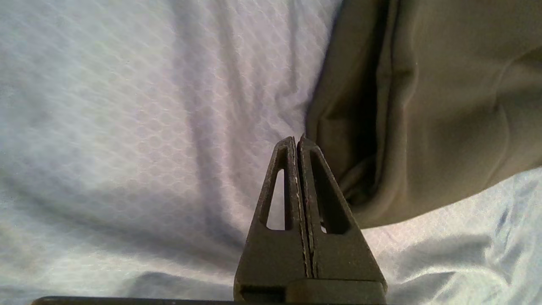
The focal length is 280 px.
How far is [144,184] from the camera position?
0.160 m

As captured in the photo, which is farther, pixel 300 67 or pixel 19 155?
pixel 300 67

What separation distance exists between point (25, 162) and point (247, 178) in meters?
0.118

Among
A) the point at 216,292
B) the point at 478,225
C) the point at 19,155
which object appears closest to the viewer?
the point at 19,155

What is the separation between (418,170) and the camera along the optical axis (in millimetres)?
181

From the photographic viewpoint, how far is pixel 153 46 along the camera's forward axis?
146 mm

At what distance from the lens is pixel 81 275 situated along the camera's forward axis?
151 millimetres

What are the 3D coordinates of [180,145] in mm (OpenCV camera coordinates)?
(-54, -6, 162)

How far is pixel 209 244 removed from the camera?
7.13 inches

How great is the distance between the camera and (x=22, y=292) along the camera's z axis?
5.77 inches

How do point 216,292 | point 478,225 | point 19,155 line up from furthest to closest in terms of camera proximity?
point 478,225, point 216,292, point 19,155

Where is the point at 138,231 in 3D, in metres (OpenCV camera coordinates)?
(-0.079, 0.045, 0.163)

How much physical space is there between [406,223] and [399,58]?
0.181m

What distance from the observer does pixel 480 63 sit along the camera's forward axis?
7.40 inches

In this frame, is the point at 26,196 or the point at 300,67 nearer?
the point at 26,196

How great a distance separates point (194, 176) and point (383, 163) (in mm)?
113

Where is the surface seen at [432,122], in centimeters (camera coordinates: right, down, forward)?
(10.8, -2.3, 18.6)

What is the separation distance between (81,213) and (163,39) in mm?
105

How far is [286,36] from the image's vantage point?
184 millimetres

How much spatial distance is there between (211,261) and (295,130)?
107 mm

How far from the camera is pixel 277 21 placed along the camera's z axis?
17.8 cm

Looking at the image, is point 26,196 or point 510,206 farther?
point 510,206
